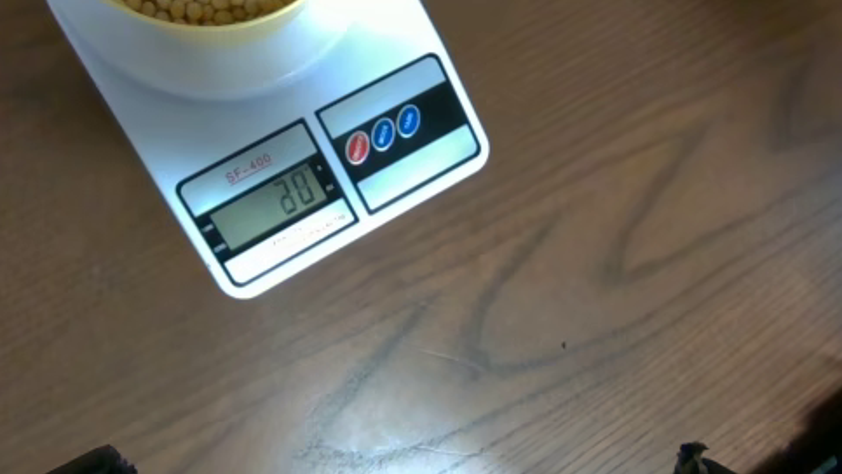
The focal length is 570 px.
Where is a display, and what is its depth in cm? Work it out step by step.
Position in the image: (291, 194)
Edge pixels: (219, 234), (318, 181)
Apparent span = sqrt((318 - 219)^2 + (234 - 181)^2) = 112 px
Physical span ≈ 5.2 cm
Distance = focal length * physical span / apparent span = 570 * 5.2 / 112 = 26.5 cm
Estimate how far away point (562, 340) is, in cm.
31.8
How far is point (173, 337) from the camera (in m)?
0.278
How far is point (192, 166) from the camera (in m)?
0.257
